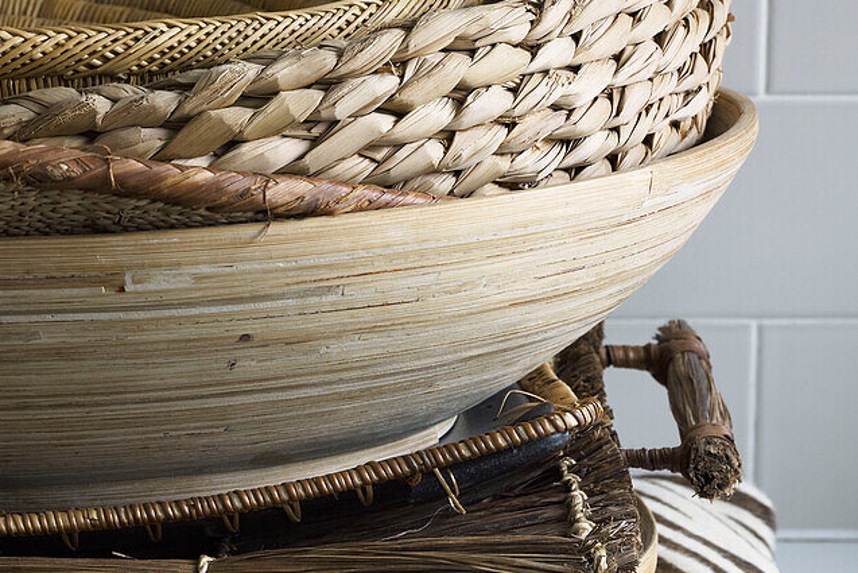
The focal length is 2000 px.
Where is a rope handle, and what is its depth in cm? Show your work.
Location: (686, 409)
Opposite edges: (656, 335), (722, 498)
Span in pixels = sqrt((722 - 656)^2 + (498 - 335)^2) = 176 px
Actual span ≈ 6.7 cm
Distance = focal length * actual span / span in pixels = 2000 * 6.7 / 176 = 76.1 cm
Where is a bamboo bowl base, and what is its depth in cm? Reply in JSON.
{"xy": [107, 490], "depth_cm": 64.8}
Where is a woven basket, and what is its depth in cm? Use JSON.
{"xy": [455, 73], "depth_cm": 59.7}
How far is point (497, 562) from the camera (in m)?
0.60
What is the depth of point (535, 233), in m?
0.62
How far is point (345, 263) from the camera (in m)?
0.59
